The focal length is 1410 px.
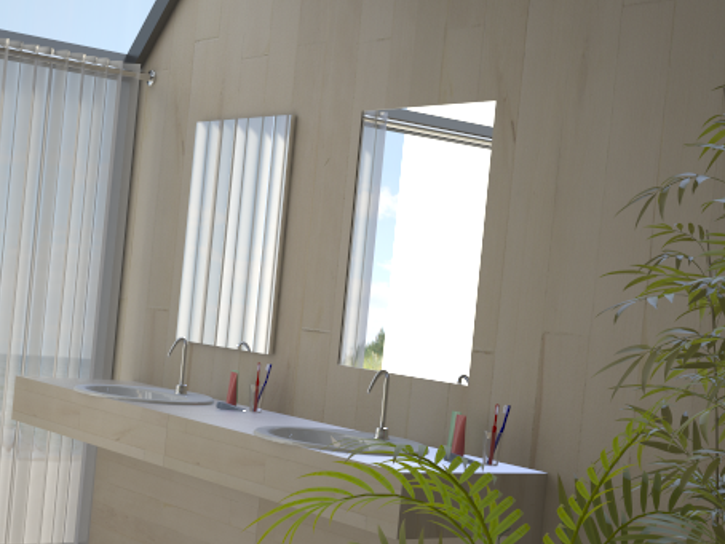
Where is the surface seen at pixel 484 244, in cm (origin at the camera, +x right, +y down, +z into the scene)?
(37, -8, 428)

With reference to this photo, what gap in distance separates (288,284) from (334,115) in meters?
0.63

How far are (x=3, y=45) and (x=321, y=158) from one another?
4.87ft

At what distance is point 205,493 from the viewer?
16.8 feet

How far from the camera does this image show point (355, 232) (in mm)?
4791

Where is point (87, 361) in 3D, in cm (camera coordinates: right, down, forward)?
(-115, 37, 585)

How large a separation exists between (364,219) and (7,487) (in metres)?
1.99

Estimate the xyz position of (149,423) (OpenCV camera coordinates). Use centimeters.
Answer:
(-72, 51, 471)

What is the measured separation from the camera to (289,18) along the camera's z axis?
520 centimetres

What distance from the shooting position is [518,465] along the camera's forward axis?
13.4ft

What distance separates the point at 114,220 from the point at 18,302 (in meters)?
0.54

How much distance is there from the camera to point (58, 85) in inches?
225

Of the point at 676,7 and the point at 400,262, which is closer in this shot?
the point at 676,7

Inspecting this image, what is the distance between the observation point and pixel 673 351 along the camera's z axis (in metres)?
2.60

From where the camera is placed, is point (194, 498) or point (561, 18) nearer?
point (561, 18)

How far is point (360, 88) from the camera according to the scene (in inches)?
190

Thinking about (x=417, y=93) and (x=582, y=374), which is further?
(x=417, y=93)

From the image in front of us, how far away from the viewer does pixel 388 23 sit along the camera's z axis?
4739 mm

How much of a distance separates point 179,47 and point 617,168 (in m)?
2.48

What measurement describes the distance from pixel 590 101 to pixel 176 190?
223 centimetres

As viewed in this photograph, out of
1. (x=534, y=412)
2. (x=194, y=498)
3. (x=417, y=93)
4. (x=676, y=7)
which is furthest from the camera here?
(x=194, y=498)

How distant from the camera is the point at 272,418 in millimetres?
4808

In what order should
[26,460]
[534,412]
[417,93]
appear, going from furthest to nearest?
[26,460]
[417,93]
[534,412]
